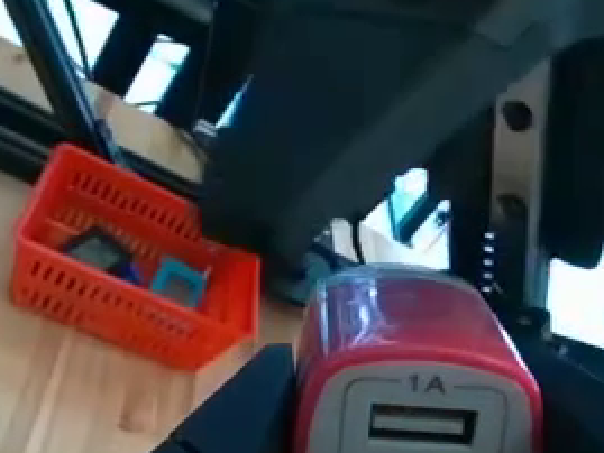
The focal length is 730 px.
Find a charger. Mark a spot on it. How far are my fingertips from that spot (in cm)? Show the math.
Where the fingertips would meet: at (414, 369), depth ~ 10.9 cm
Charger: at (421, 404), depth ~ 8.1 cm
Ahead = object depth - fingertip depth = 8.1 - 10.9 = -2.8 cm
Right of the fingertips ~ -0.2 cm
Down from the fingertips ~ -0.1 cm
Total distance = sqrt(ahead**2 + right**2 + down**2) = sqrt((-2.8)**2 + (-0.2)**2 + (-0.1)**2) = 2.8 cm
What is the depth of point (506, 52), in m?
0.090
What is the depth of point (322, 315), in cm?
9.5
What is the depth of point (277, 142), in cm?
8.2
